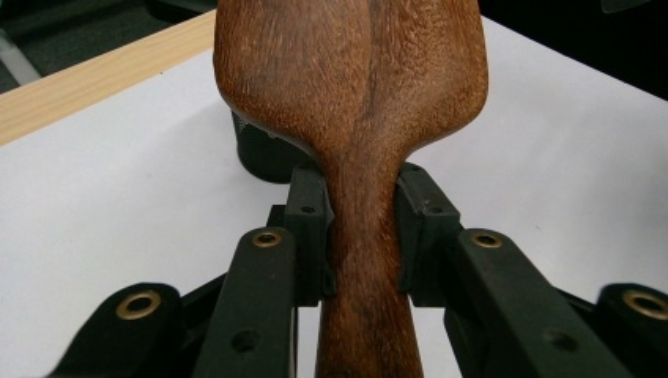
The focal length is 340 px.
distance from the surface at (x=593, y=122) to the brush at (x=363, y=229) is roughly 40.9 cm
The brush at (x=363, y=229) sits 9.1 cm from the camera.
Seen from the camera, the surface at (x=519, y=169) lies at a depth of 32.8 cm.
The surface at (x=356, y=257) sits 8.9 cm from the camera.
Along the camera's viewing axis, the surface at (x=550, y=139) is 35.6 cm out.
The depth at the surface at (x=103, y=224) is 25.7 cm.
The surface at (x=328, y=255) is at a depth of 9.0 cm.
The range from the camera to the surface at (x=16, y=170) is 27.7 cm.
